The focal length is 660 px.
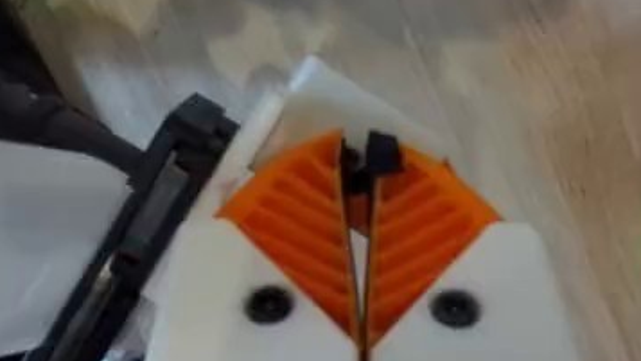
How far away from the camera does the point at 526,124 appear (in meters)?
0.375

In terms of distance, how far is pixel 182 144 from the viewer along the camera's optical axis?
18.9cm

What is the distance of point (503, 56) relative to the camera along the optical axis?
1.199ft

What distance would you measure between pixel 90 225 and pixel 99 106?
21.6cm

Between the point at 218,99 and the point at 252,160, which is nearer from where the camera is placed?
the point at 252,160

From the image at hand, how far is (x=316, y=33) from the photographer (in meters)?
0.365

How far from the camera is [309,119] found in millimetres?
190

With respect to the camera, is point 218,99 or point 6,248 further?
point 218,99

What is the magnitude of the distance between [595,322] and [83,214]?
33.6cm

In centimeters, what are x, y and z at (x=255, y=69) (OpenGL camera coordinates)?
(-3.6, 6.3, -37.1)

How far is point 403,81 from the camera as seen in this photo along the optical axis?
0.371m

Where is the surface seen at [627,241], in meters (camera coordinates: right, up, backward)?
(0.186, -0.037, -0.391)

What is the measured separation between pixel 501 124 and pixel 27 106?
261mm

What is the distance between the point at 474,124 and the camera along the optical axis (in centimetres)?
37.6

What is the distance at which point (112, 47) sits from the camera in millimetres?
371

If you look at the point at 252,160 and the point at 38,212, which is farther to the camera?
the point at 252,160

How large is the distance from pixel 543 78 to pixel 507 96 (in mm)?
23

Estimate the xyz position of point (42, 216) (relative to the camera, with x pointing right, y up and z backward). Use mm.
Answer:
(-68, -9, -165)

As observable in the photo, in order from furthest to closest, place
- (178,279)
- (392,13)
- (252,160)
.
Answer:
(392,13) → (252,160) → (178,279)

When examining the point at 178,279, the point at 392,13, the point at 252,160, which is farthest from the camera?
the point at 392,13

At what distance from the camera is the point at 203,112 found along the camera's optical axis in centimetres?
19.8

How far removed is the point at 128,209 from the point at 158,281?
0.024 m

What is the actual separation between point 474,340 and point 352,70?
0.261 metres
